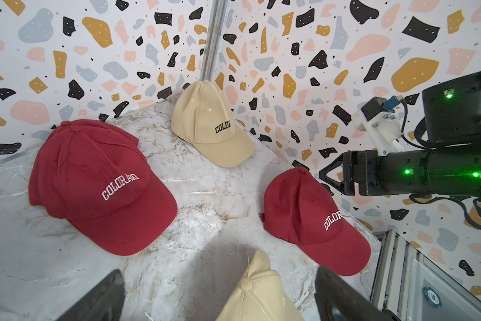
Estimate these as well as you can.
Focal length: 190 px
The left-right offset of the corner tan cap @ <203, 124> with respect to the end effector is 39 millimeters to the left.
The distance separating the red cap @ <94, 185> from the fingertips is 306 millimeters.
Moving straight along its axis, the tool tip reaches the level of the corner tan cap @ <203, 124> after 439 millimeters.
